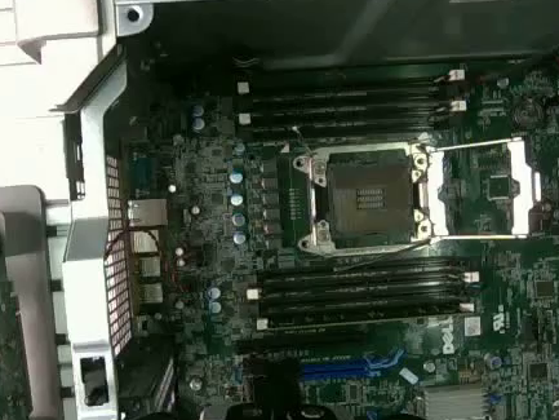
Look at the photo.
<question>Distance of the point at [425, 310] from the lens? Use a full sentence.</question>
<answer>The point at [425, 310] appears at a camera distance of 0.359 metres.</answer>
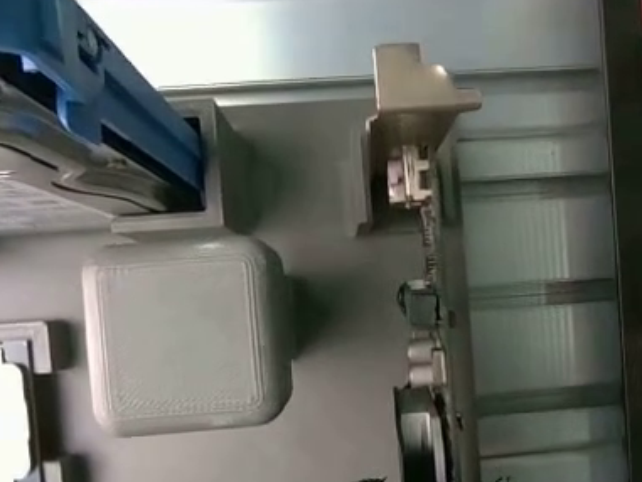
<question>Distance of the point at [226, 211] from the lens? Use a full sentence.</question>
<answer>The point at [226, 211] appears at a camera distance of 0.207 metres.</answer>
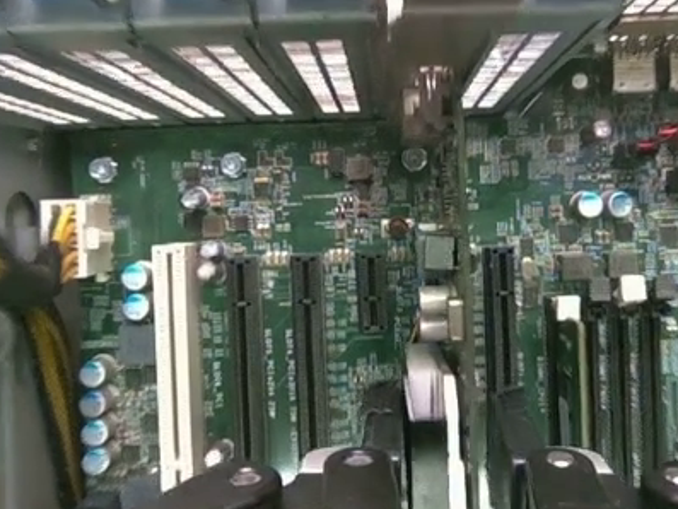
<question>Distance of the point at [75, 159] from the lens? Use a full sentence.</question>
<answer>The point at [75, 159] appears at a camera distance of 0.227 metres.</answer>
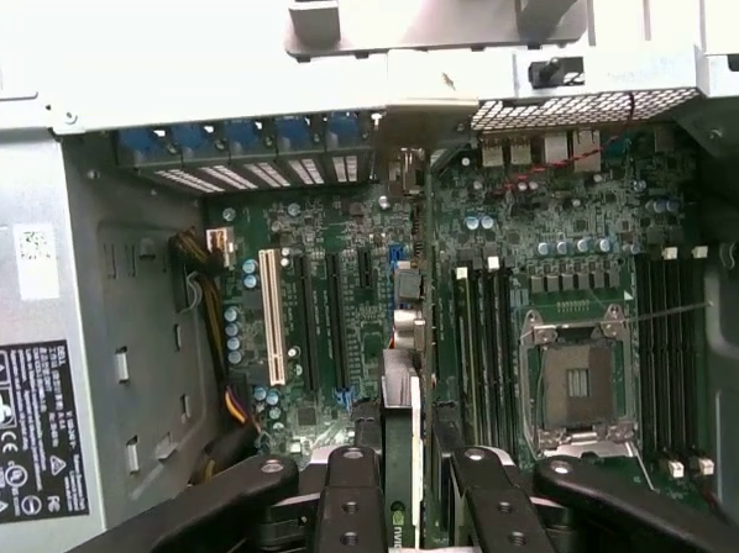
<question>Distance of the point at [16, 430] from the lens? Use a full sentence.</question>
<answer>The point at [16, 430] appears at a camera distance of 0.174 metres.</answer>
